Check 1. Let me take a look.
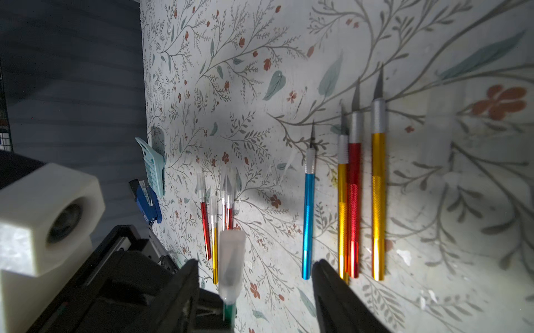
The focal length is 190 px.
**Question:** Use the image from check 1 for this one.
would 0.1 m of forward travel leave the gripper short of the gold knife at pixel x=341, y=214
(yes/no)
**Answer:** No

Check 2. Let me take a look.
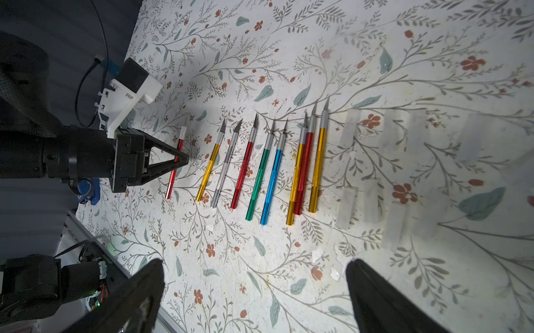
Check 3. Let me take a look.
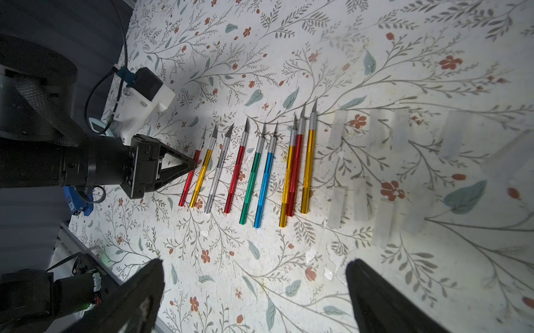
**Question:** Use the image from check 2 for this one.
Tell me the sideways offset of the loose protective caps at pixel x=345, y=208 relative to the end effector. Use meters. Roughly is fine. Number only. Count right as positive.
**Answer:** +0.09

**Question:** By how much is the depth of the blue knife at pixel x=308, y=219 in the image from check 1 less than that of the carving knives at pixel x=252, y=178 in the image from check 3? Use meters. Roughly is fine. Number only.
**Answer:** 0.09

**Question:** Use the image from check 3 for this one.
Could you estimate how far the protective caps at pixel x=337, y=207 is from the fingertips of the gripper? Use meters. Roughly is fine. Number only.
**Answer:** 0.13

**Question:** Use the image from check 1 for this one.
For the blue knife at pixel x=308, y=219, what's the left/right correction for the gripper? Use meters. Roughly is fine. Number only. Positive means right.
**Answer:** +0.04

